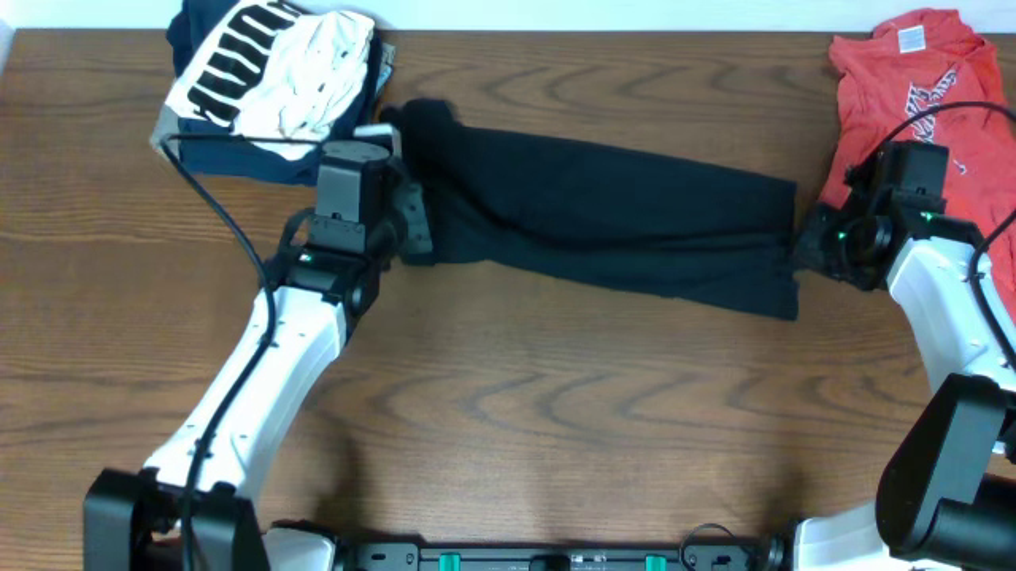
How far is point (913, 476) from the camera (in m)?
0.465
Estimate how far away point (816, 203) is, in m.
0.781
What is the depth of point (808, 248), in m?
0.784
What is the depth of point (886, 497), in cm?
49.6
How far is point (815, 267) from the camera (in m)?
0.792
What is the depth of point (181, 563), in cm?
44.6
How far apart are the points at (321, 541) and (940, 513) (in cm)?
50.9
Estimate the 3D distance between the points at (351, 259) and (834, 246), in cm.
49.5
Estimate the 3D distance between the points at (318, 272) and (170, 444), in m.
0.176
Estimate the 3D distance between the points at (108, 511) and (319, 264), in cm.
23.5
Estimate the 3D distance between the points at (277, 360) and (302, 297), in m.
0.063
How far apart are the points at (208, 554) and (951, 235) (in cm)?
59.4
